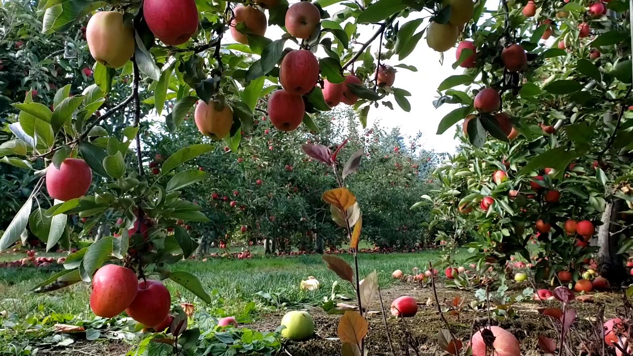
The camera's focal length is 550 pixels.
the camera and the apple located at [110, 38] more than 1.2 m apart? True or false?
false
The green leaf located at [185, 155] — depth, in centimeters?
~78.8 cm
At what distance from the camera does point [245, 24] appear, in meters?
~0.926 m
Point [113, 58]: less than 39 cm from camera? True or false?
false
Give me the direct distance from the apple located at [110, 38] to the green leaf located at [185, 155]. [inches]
~7.3 in
